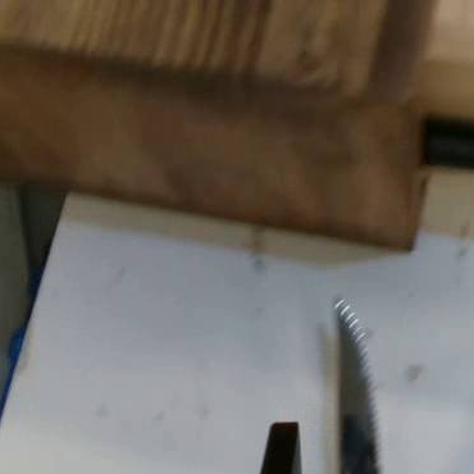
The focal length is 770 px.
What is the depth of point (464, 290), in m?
0.353
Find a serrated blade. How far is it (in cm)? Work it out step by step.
Position in the image: (356, 406)
Edge pixels: (339, 418), (374, 417)
Size in the image = √((374 − 339)² + (418 − 417)²) = 35 px
Real size ≈ 1.6 cm
Depth = focal length × real size ÷ size in the image = 770 × 1.6 ÷ 35 = 35.2 cm
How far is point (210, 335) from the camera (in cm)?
36.2
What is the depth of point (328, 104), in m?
0.241
